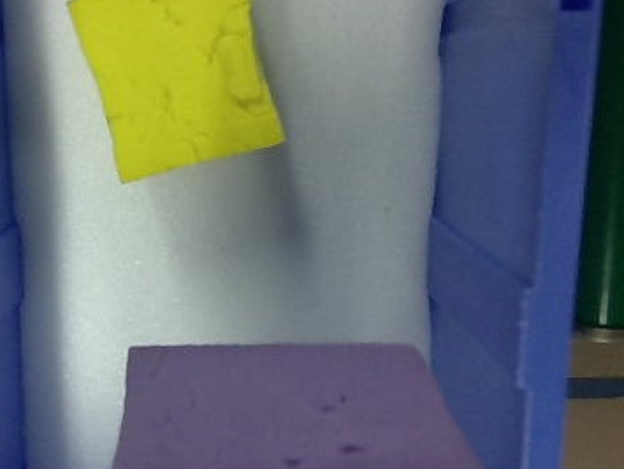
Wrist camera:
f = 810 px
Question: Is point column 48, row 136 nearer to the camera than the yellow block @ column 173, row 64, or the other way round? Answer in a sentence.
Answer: The yellow block @ column 173, row 64 is nearer the lens.

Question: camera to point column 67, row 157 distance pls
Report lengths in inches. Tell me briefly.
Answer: Roughly 12.4 inches from the viewpoint.

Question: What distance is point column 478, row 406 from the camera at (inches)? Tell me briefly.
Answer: Somewhere near 11.1 inches.

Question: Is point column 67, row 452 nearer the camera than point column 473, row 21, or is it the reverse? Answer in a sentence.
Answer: I'd say point column 473, row 21.

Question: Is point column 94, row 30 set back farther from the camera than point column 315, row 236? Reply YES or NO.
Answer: NO

